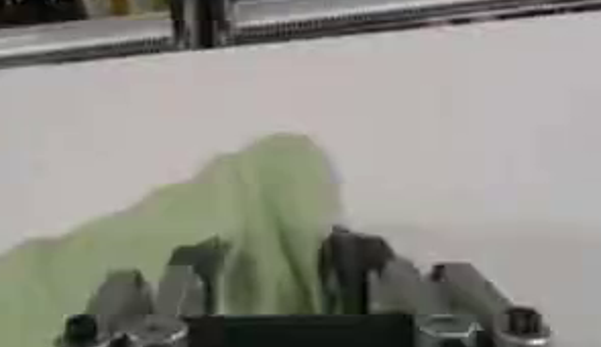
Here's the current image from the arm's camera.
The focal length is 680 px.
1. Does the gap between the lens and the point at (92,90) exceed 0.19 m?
Yes
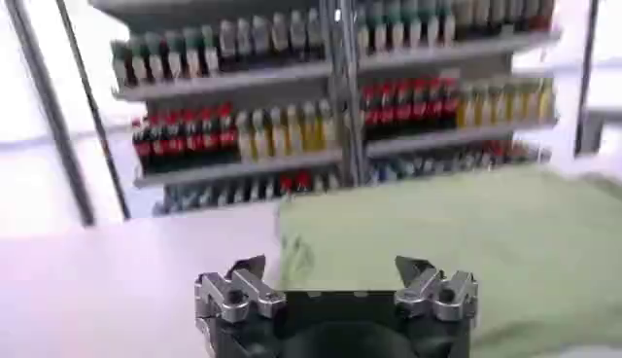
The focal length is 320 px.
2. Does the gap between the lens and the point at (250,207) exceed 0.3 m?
Yes
